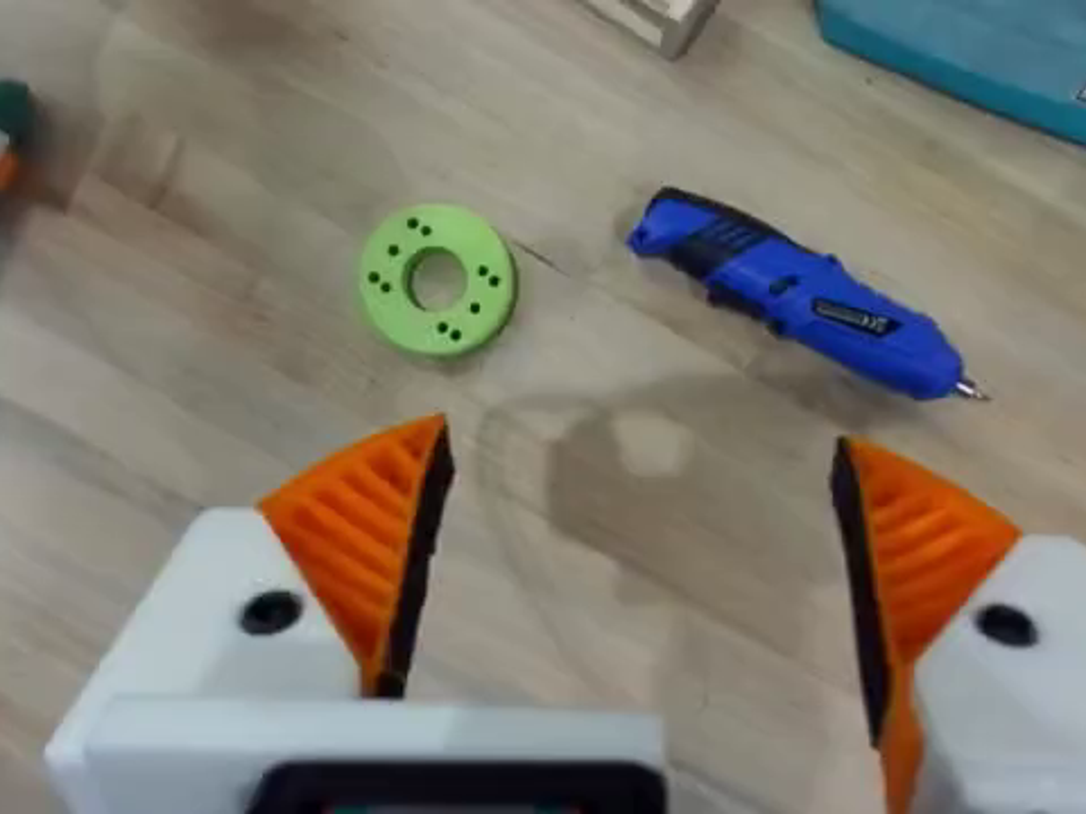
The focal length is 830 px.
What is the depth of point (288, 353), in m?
0.49
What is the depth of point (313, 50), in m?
0.50
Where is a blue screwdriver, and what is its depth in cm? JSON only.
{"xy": [774, 281], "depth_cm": 46.1}
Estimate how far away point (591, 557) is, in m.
0.50
